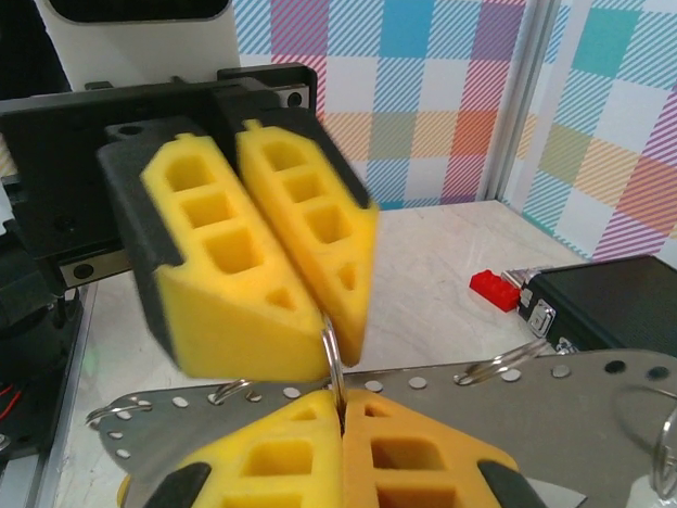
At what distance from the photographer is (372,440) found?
70 mm

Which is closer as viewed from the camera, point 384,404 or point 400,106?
point 384,404

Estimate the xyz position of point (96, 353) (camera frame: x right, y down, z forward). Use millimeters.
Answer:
(-254, 104, 441)

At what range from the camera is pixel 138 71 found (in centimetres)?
12.5

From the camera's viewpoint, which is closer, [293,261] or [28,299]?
[293,261]

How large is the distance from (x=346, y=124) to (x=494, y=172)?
1.120 ft

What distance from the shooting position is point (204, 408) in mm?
107

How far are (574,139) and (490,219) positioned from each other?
0.187 m

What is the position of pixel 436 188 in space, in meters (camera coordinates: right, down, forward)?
(0.199, -0.133, 0.864)

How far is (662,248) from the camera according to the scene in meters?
0.597

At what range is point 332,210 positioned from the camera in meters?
0.106

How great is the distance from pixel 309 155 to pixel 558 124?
765 mm

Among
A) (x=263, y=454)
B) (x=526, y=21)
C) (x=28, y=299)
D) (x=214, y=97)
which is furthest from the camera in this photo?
(x=526, y=21)

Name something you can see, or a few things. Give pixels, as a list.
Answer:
- keyring (501, 365)

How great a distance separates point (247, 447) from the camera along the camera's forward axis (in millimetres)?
69

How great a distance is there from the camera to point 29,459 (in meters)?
0.342

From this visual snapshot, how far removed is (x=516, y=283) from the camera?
568 millimetres

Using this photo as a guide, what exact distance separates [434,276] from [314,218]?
523mm
